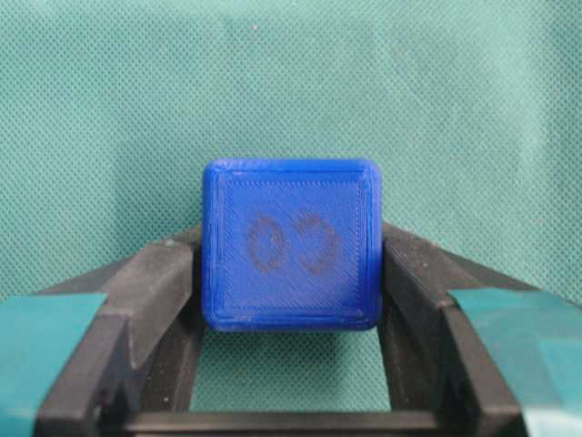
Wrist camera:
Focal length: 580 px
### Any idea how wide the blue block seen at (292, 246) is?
4.0 cm

